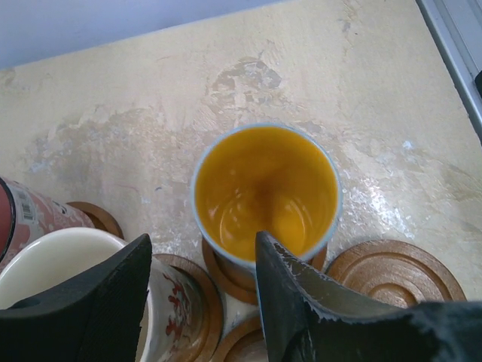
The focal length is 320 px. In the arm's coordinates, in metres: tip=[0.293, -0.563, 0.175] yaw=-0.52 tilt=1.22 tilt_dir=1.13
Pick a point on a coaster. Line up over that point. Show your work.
Coaster: pixel (212, 302)
Going straight down, the gripper lands at: (218, 250)
Offset right in the picture ≈ -0.030 m
Offset up in the picture ≈ -0.023 m
Picture right, in the arm's axes = (cos(yaw), sin(yaw)) = (cos(-0.52), sin(-0.52)) = (0.868, -0.497)
Picture up, in the arm's axes = (-sin(yaw), cos(yaw)) = (0.497, 0.868)
Move = offset right × picture right + offset up × picture up = -0.030 × (0.868, -0.497) + (-0.023) × (0.497, 0.868) = (-0.037, -0.005) m
New position = tip + move = (0.293, -0.563) + (-0.037, -0.005) = (0.256, -0.568) m
Length of the move = √((-0.037)² + (-0.005)²) = 0.037 m
Lined up before moving (within 0.02 m)? 0.037 ≥ 0.02, so no
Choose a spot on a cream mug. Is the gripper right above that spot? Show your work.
Cream mug: pixel (74, 248)
Going straight down, the gripper lands at: (218, 250)
Offset right in the picture ≈ -0.077 m
Offset up in the picture ≈ 0.000 m
Picture right, in the arm's axes = (cos(yaw), sin(yaw)) = (cos(-0.52), sin(-0.52)) = (0.868, -0.497)
Picture up, in the arm's axes = (-sin(yaw), cos(yaw)) = (0.497, 0.868)
Move = offset right × picture right + offset up × picture up = -0.077 × (0.868, -0.497) + 0.000 × (0.497, 0.868) = (-0.067, 0.038) m
New position = tip + move = (0.293, -0.563) + (-0.067, 0.038) = (0.226, -0.525) m
Length of the move = √((-0.067)² + 0.038²) = 0.077 m
Lined up (within 0.02 m)? 0.077 ≥ 0.02, so no
